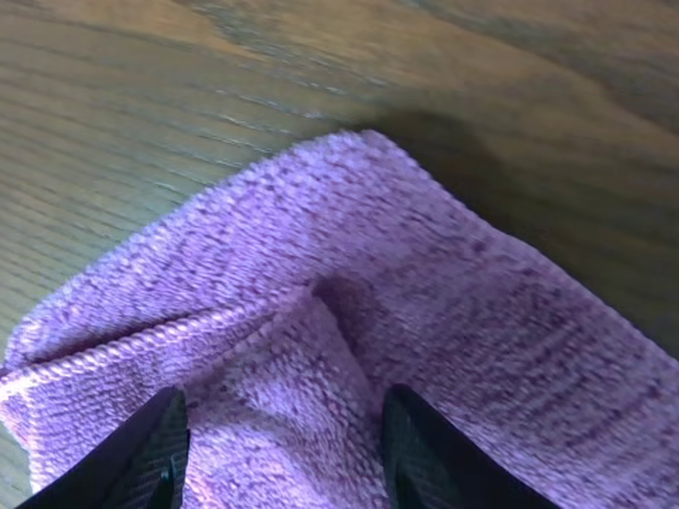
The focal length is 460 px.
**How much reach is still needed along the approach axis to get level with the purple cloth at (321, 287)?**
I'd say 1.7 cm.

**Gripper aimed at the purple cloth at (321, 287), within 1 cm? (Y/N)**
N

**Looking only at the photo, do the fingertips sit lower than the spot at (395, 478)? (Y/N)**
N.

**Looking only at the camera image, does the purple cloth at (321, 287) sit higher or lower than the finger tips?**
The purple cloth at (321, 287) is higher in the camera image.

